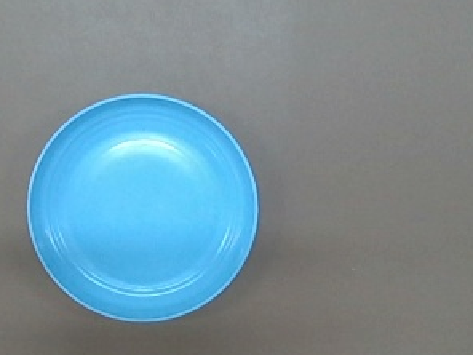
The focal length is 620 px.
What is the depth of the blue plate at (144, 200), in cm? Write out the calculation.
Actual size ≈ 19.7 cm
Edge pixels: (27, 207), (258, 207)
Apparent size = 258 - 27 = 231 px
Depth = focal length × actual size / apparent size = 620 × 19.7 / 231 = 52.9 cm
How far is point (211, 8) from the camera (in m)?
0.525
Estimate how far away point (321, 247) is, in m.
0.565
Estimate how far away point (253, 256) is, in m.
0.565
